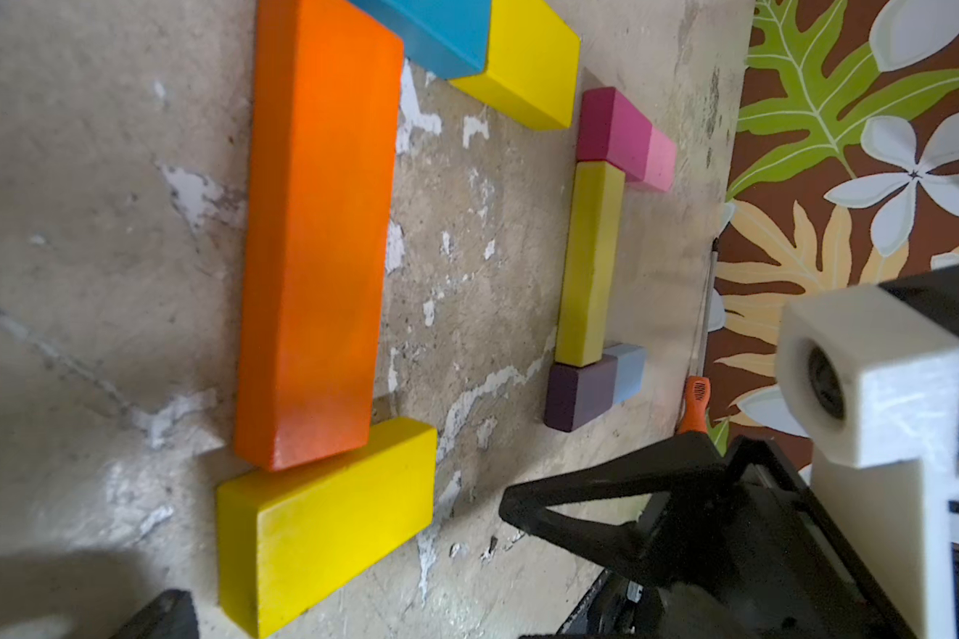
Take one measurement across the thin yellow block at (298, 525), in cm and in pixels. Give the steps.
Real size ≈ 6.3 cm
Edges: (220, 575), (437, 437)
Apparent size = √((437 - 220)² + (575 - 437)²) = 257 px
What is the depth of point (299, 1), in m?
0.089
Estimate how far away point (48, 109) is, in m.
0.074
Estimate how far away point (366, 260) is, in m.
0.111
